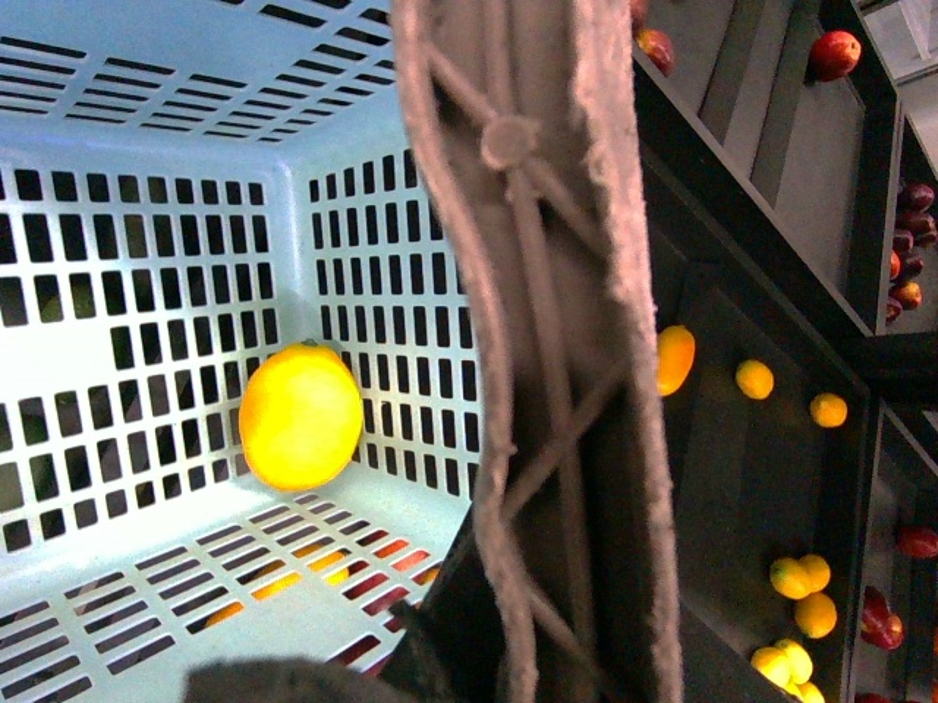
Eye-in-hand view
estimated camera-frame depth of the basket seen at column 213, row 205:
31.1 cm
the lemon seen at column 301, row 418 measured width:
6.3 cm
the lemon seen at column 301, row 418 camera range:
29.9 cm
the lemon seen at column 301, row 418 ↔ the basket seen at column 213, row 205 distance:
12.4 cm
